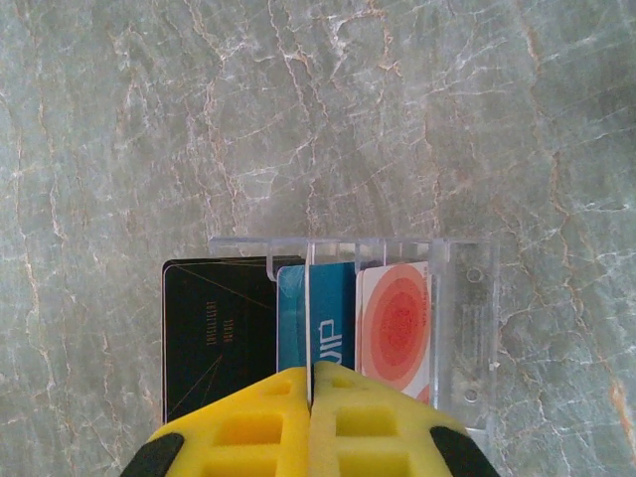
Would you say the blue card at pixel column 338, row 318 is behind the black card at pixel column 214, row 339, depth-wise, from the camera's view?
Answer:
yes
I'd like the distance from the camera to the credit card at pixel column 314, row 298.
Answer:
roughly 14.2 cm
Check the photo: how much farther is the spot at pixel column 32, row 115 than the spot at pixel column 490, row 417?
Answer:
roughly 10.3 cm
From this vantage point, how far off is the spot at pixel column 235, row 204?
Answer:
roughly 24.3 cm
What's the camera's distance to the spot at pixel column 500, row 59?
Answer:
roughly 19.2 cm
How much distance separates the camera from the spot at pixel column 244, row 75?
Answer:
roughly 23.8 cm
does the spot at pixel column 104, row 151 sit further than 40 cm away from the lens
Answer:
no
